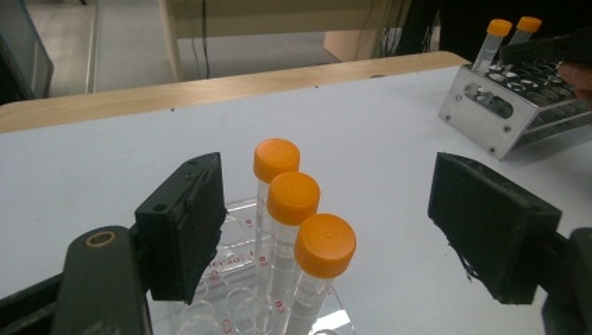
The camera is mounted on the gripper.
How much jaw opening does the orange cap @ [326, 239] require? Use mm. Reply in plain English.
Side to side, the width of the orange cap @ [326, 239] is about 19 mm.

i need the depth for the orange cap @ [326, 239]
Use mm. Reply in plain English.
Relative to the camera, the orange cap @ [326, 239] sits at a depth of 104 mm.

